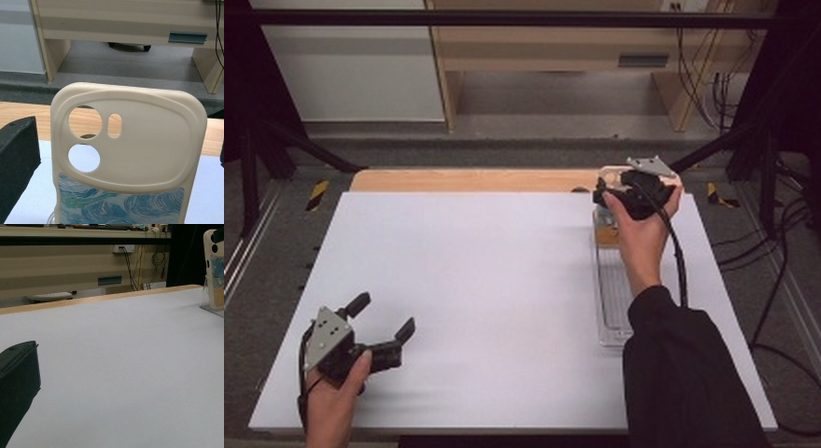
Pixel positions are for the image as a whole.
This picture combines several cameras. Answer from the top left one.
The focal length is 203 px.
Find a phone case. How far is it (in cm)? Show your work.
Position in the image: (126, 149)
Edge pixels: (51, 153), (200, 153)
Apparent size = 200 - 51 = 149 px
Real size ~ 8.0 cm
Distance from the camera = focal length * real size / apparent size = 203 * 8.0 / 149 = 10.9 cm
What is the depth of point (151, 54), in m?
1.877
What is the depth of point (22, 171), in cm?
7.3
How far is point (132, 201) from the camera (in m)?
0.118
